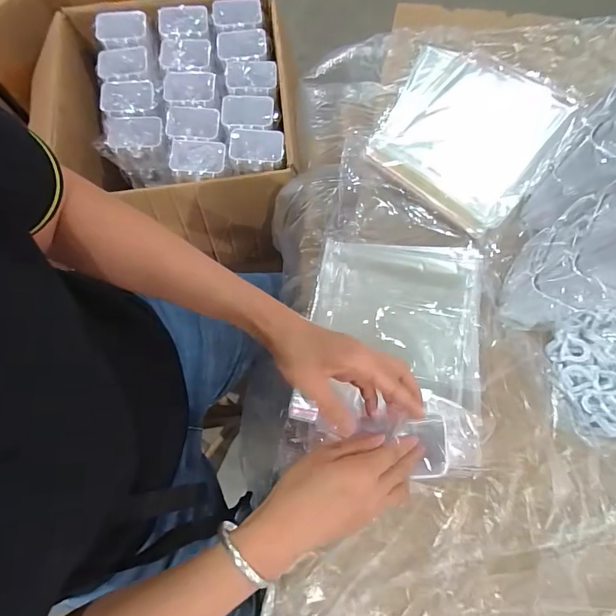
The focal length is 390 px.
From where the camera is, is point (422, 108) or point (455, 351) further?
point (422, 108)

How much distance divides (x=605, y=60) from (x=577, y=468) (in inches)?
23.58

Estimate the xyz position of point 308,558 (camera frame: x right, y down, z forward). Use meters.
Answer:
(0.000, 0.277, 0.431)

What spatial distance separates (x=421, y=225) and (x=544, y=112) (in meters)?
0.245

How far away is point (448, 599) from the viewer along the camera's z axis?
0.416m

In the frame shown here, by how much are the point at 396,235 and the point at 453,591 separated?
0.424m

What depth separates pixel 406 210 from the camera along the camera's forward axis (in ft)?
1.812

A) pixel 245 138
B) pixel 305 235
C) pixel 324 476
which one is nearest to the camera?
pixel 324 476

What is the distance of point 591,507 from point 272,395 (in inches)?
15.84

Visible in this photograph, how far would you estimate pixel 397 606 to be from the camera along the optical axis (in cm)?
41.6

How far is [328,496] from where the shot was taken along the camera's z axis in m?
0.299

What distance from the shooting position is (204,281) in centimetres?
32.2

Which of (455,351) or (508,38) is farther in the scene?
(508,38)

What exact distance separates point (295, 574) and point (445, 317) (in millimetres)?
345

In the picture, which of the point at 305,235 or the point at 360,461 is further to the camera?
the point at 305,235

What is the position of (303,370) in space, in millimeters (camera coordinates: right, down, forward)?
(-3, 50, 308)

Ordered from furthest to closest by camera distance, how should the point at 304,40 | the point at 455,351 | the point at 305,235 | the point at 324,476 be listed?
the point at 304,40 → the point at 305,235 → the point at 455,351 → the point at 324,476

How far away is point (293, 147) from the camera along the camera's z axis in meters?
0.669

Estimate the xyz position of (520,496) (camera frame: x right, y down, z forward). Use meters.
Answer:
(0.242, 0.215, 0.445)

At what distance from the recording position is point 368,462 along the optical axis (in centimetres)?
31.6

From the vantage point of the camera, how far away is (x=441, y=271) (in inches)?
20.45

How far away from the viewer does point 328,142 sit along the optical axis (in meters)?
0.622

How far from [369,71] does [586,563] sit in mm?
711
